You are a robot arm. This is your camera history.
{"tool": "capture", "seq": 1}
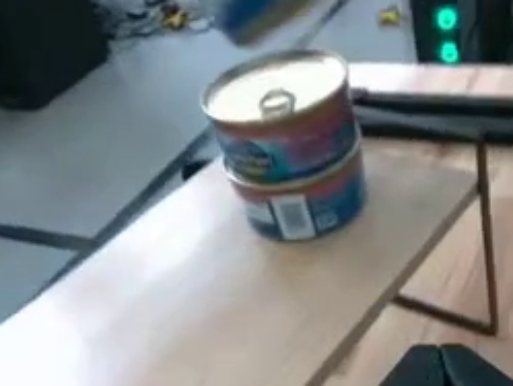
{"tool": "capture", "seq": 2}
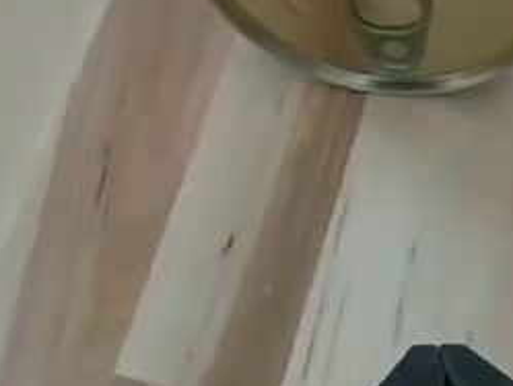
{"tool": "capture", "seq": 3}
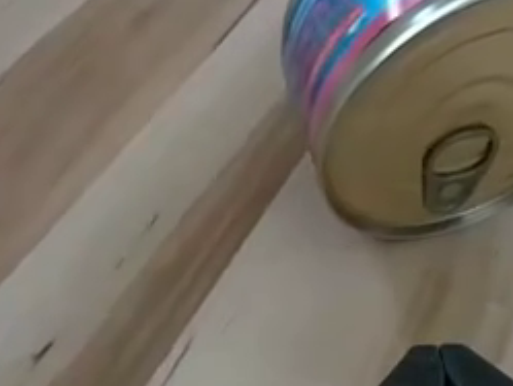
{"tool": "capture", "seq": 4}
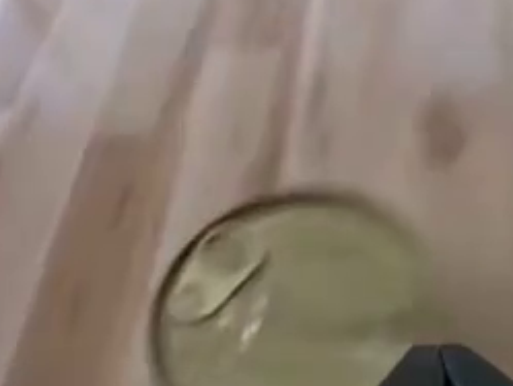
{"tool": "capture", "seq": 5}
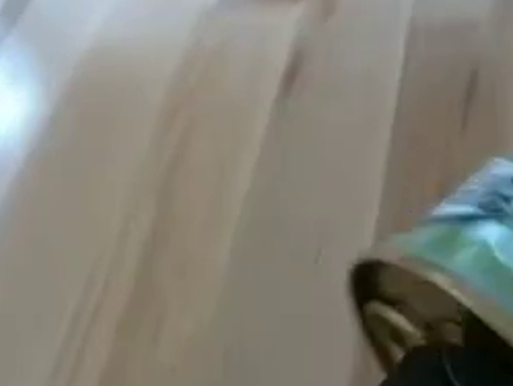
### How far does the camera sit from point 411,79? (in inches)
about 9.0 inches

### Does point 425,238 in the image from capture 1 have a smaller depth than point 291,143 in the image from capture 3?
nope

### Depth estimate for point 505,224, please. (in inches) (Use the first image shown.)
about 23.2 inches

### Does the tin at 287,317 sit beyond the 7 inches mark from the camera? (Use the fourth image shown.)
yep

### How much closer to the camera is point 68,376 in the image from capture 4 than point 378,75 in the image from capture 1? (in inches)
26.0 inches

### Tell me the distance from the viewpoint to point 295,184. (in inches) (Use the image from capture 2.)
about 7.4 inches

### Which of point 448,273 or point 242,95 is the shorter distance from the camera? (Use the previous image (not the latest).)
point 448,273

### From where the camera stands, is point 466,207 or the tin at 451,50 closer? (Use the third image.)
the tin at 451,50

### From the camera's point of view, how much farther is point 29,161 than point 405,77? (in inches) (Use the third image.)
about 2.4 inches

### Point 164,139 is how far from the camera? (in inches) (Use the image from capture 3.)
about 8.2 inches

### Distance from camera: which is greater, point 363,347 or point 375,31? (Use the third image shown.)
point 363,347

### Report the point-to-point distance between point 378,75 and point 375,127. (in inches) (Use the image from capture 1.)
about 5.9 inches

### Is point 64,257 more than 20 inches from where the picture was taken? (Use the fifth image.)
nope

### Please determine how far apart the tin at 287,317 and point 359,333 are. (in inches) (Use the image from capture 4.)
about 1.0 inches

